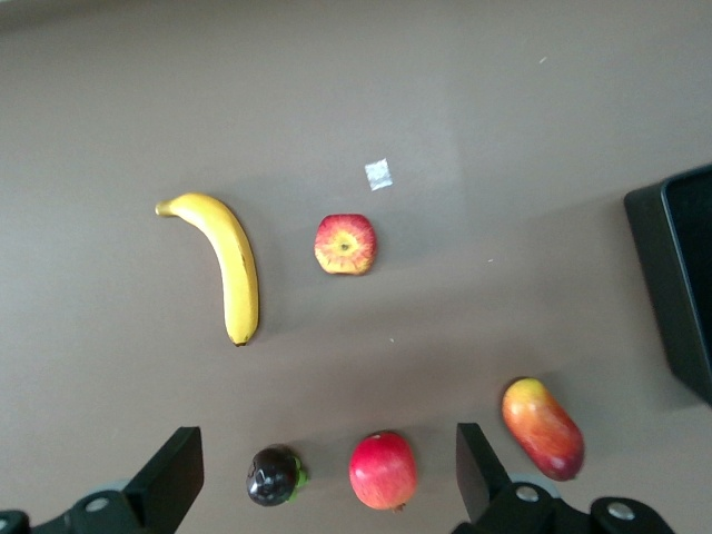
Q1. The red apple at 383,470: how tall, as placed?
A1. Its top is 6.6cm up.

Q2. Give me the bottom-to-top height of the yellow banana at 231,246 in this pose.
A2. It stands 3.3cm high.

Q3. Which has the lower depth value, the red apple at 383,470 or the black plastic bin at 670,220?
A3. It's the black plastic bin.

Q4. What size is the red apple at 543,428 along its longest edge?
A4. Maybe 11.2cm.

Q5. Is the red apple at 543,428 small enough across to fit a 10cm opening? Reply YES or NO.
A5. YES.

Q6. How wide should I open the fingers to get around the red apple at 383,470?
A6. 7.4cm, roughly.

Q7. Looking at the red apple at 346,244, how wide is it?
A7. It measures about 6.3cm.

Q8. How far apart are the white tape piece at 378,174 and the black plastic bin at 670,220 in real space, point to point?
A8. Close to 28.7cm.

